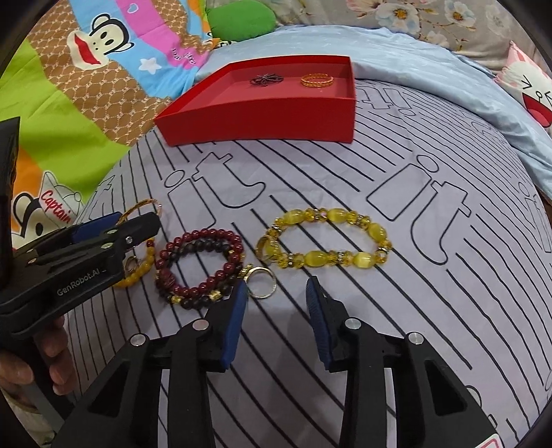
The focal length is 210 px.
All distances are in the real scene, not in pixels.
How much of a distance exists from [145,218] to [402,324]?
0.189 meters

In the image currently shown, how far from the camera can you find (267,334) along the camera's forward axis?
0.117 meters

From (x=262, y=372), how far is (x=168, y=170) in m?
0.227

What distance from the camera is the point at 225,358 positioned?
6.2 cm

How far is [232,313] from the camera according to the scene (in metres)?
0.084

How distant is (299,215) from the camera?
0.501ft

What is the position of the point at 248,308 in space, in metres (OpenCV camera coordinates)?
(-0.018, 0.048, 0.127)

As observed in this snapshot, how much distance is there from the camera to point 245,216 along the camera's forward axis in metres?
0.165

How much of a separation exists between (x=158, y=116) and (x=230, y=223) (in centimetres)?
19.5

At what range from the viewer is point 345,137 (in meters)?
0.188

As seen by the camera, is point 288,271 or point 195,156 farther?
point 195,156

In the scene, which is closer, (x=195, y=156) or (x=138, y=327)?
(x=138, y=327)

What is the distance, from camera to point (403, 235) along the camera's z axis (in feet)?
0.440

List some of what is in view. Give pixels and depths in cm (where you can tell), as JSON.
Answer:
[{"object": "yellow cat-eye bracelet", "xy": [331, 237]}, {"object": "dark red bead bracelet", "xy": [200, 265]}, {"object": "gold ring", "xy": [262, 281]}, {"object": "red box", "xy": [262, 116], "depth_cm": 19.1}]

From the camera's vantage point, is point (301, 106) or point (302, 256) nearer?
point (302, 256)

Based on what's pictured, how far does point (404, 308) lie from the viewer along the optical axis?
109 mm

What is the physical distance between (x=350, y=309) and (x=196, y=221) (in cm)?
13.6

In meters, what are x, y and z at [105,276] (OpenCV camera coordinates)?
(-0.087, 0.023, 0.081)
